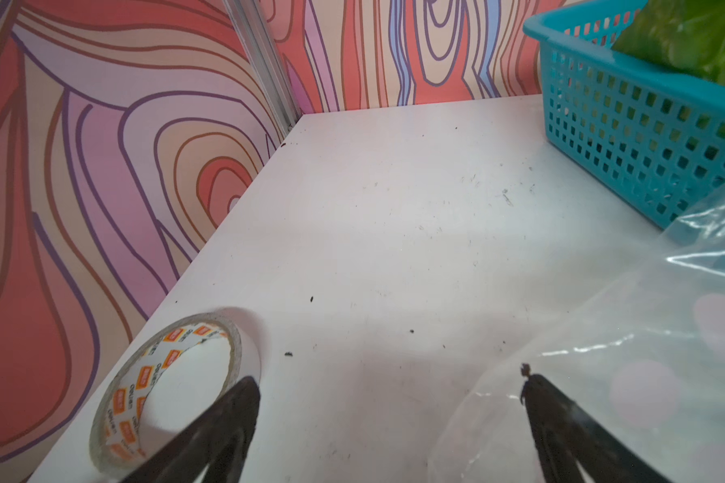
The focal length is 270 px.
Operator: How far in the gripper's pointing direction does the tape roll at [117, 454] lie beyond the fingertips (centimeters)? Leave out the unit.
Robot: 2.3
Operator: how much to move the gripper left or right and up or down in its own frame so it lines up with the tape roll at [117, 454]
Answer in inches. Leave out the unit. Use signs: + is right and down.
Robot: -6.0, 3.2
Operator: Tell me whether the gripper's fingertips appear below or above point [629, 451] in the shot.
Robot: above
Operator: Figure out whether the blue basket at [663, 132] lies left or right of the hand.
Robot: right
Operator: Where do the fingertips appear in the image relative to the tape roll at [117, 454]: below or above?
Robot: above
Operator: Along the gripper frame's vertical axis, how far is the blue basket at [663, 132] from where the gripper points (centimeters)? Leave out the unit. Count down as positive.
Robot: -6.7
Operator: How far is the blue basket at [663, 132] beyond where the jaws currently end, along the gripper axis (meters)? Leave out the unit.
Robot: 0.120
